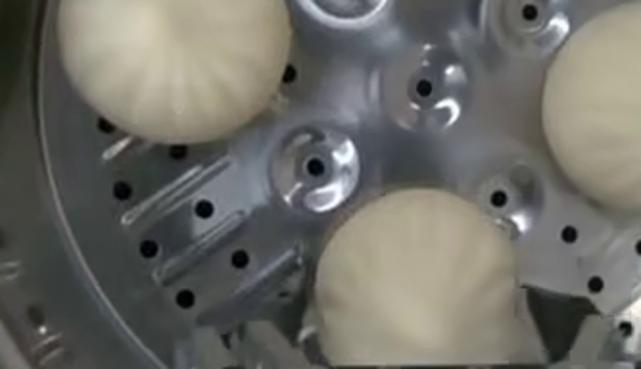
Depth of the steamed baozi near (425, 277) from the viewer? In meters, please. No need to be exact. Roughly 0.22 m.
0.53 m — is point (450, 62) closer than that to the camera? Yes.
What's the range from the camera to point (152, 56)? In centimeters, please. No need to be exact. Roughly 20 cm.
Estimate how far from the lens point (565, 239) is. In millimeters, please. Roughly 241 mm.
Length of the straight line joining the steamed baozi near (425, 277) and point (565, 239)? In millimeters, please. Roughly 62 mm.
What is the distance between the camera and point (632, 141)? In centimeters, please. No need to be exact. Roughly 19 cm.
